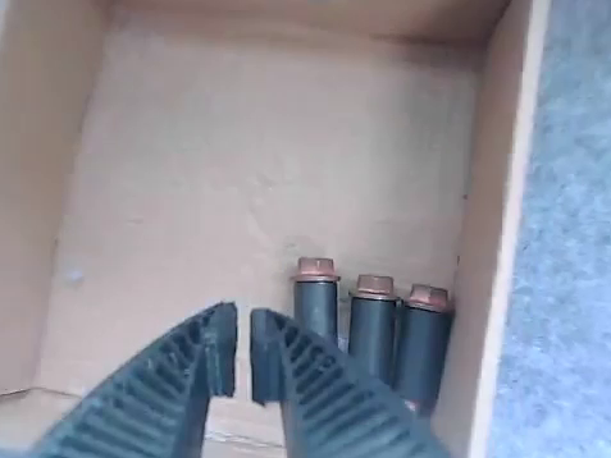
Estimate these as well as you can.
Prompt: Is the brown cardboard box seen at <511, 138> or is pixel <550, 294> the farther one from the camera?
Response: pixel <550, 294>

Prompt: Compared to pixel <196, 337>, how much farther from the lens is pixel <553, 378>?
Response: 118 millimetres

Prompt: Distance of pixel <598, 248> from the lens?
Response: 232 millimetres

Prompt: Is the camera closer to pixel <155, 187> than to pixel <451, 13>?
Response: nope

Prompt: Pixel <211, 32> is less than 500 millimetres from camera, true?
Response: yep

